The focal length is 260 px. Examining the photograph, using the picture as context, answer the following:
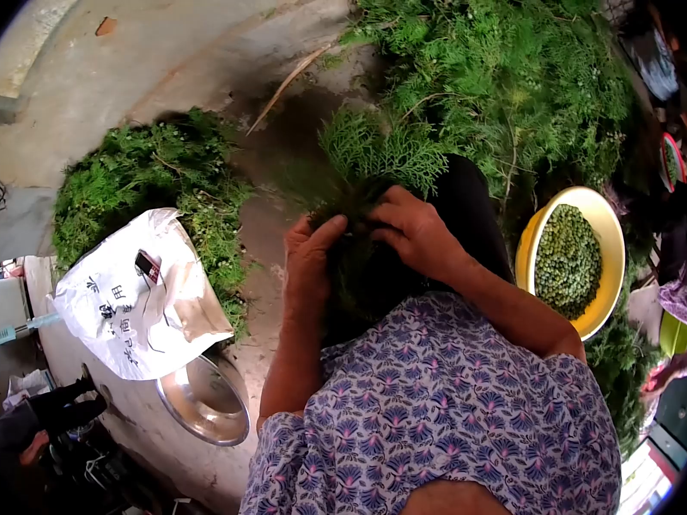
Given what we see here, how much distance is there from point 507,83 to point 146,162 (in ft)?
3.66

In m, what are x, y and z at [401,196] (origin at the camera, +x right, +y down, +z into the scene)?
(0.065, -0.067, 0.283)

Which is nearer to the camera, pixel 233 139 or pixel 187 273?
pixel 187 273

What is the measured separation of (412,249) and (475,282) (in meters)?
0.08

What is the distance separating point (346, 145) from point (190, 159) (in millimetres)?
697

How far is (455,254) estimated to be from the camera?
251 millimetres

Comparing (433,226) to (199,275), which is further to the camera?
(199,275)

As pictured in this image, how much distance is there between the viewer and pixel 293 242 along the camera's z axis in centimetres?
29.5

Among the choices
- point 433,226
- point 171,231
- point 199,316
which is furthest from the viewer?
point 199,316

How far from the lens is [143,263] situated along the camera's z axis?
2.255 ft

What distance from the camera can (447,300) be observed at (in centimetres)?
32.6

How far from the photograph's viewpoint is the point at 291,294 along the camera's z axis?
0.944 feet

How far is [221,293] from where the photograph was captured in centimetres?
85.5

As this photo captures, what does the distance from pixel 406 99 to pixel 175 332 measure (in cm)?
94.8

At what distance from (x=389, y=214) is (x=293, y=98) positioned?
28.70 inches

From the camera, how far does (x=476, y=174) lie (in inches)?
13.65

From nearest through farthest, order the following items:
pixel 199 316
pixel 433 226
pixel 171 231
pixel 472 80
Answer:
1. pixel 433 226
2. pixel 472 80
3. pixel 171 231
4. pixel 199 316

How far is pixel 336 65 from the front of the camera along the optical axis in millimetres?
726

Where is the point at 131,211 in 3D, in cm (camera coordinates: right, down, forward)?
(-71.7, -15.5, 67.3)

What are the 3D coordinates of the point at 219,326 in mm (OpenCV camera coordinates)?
(-391, 219, 751)

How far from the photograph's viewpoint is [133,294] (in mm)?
707

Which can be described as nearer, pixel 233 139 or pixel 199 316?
pixel 199 316

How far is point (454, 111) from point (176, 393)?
142.6 cm
